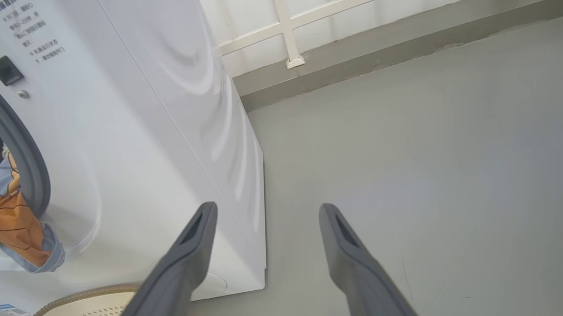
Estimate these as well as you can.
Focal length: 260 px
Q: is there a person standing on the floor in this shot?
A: No, nobody in view.
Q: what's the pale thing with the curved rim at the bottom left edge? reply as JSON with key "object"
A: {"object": "basket"}
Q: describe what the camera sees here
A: A white front-loading washing machine with orange and blue cloth hanging out of its round door opening stands on a bare grey floor, with a white railing behind, the rim of a basket at the bottom left and two grey gripper fingers at the bottom.
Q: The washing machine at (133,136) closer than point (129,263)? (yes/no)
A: Yes
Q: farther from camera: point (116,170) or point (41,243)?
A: Point (41,243)
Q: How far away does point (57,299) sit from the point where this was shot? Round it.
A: Approx. 0.38 m
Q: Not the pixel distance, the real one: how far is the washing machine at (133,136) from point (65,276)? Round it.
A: Approx. 0.32 m
